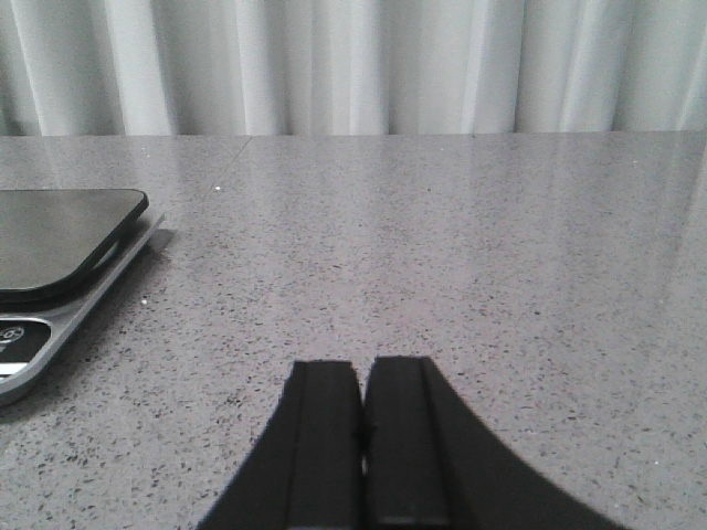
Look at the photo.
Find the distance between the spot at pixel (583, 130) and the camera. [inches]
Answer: 26.6 in
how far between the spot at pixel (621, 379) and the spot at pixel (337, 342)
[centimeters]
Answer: 13.4 cm
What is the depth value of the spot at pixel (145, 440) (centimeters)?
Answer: 22.2 cm
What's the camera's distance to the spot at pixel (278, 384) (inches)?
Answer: 9.9 in
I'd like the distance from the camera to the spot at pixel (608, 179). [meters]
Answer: 0.507 m
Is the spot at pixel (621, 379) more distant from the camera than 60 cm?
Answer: Nope
